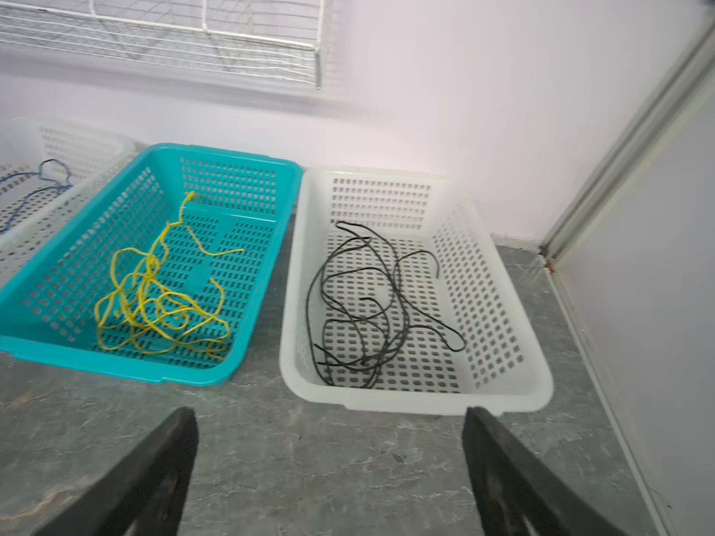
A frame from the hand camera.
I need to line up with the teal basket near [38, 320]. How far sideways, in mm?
left 315 mm

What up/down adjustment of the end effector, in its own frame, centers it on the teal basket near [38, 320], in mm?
down 134 mm

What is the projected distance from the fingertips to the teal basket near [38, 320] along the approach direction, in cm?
21.3 cm

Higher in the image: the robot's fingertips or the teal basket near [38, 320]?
the teal basket near [38, 320]

